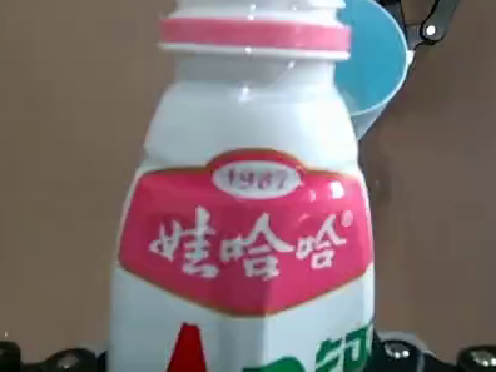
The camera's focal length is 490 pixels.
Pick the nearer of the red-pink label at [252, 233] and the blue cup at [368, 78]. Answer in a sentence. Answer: That's the red-pink label.
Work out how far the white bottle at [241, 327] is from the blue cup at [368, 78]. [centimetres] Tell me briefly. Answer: Around 18.7cm.
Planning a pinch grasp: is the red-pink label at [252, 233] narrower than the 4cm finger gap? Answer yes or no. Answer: yes
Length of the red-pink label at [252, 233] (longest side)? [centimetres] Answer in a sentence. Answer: I'd say 4.7cm.
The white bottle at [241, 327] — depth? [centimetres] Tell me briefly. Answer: 8.4cm or so.
